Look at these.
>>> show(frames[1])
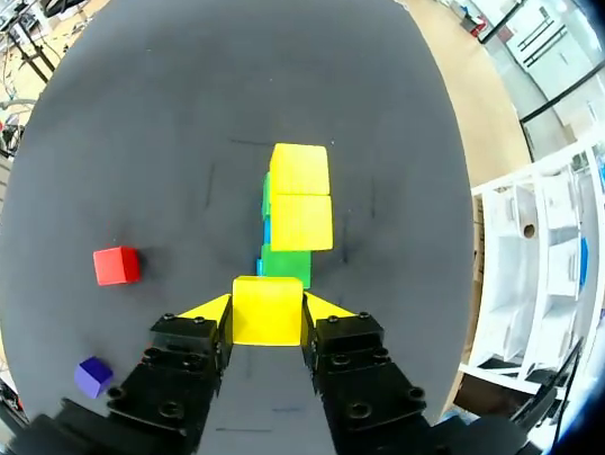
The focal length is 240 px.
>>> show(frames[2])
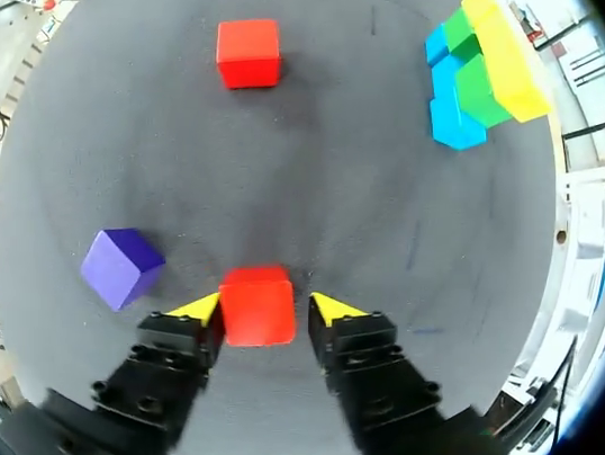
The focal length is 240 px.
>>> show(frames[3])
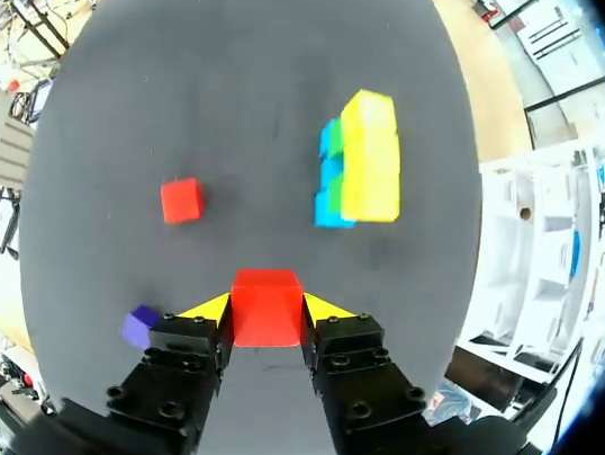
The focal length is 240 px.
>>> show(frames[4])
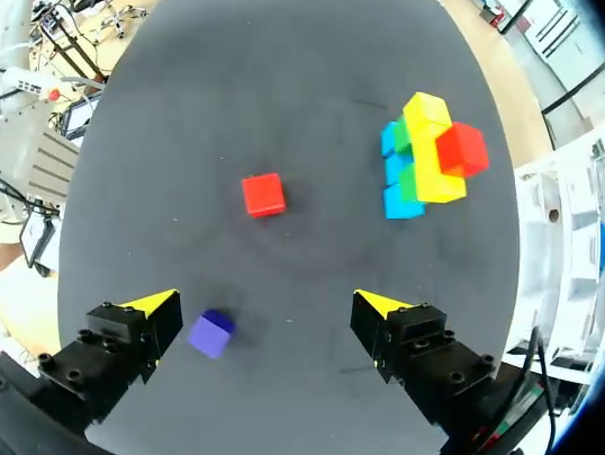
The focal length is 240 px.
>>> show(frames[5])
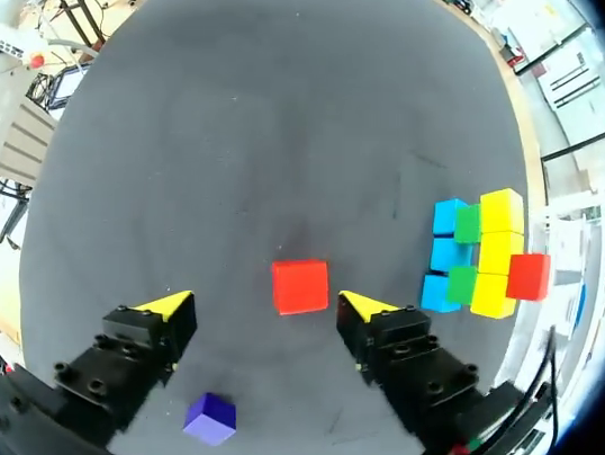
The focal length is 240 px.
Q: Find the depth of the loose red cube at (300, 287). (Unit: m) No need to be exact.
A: 0.13
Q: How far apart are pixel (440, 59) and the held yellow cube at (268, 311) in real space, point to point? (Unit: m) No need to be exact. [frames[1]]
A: 2.30
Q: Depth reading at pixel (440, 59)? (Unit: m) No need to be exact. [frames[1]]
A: 1.40
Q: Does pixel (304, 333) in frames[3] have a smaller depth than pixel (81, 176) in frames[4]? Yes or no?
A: Yes.
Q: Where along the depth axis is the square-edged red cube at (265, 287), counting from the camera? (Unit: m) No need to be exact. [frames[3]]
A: 0.11
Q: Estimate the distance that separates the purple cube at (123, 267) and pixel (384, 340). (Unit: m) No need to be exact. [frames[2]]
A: 0.11
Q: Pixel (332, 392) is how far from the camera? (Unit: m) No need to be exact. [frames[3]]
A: 0.06
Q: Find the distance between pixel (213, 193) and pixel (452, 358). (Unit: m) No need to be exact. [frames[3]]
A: 0.45
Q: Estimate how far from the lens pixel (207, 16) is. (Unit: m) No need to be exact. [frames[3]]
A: 0.20
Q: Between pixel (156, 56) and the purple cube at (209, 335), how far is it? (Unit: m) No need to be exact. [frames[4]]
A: 0.36
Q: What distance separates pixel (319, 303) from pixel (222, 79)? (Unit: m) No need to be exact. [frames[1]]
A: 0.25
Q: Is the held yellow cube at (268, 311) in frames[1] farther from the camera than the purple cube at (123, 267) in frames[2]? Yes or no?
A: Yes.
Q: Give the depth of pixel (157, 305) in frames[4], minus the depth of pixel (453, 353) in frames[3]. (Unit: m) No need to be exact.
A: -0.23
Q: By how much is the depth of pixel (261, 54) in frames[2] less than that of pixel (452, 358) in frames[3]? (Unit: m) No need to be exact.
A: 0.22
